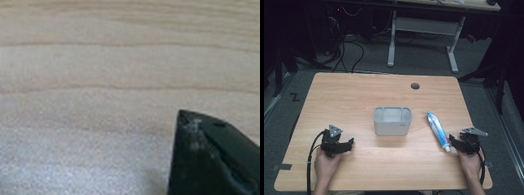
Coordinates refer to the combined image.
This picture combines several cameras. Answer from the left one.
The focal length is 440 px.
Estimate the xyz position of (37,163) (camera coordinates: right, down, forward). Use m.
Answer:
(-0.024, 0.017, 0.111)

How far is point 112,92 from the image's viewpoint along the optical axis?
128mm

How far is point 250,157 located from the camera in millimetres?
79

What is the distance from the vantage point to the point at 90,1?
146 millimetres

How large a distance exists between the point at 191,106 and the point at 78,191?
0.136ft

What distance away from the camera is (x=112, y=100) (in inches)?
4.96

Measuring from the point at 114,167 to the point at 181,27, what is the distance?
5.4cm

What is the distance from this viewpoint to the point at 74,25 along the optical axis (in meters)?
0.139

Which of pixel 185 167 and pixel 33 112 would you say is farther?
pixel 33 112

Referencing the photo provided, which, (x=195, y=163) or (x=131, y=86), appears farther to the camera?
(x=131, y=86)

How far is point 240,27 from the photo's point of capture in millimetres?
150

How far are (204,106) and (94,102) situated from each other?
0.101ft

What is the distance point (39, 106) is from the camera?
120 millimetres

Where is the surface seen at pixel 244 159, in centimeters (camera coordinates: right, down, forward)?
(1.9, 1.1, 7.9)

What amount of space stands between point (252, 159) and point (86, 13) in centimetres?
8.1

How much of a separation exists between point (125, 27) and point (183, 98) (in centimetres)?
3.0

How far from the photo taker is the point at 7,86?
0.400 feet

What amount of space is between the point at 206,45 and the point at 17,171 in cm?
7.0

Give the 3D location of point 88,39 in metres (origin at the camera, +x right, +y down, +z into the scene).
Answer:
(-0.013, -0.018, 0.137)

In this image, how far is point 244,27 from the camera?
15.0cm
